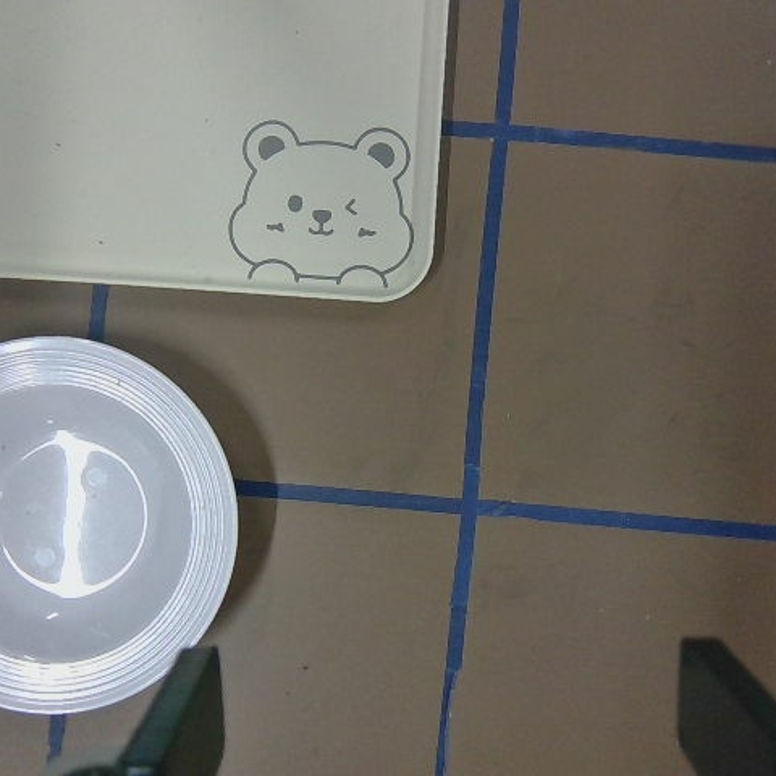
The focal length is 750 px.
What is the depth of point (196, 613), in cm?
45.2
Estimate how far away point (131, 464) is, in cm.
46.8
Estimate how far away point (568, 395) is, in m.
0.478
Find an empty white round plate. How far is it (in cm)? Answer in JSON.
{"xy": [47, 566], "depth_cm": 46.8}
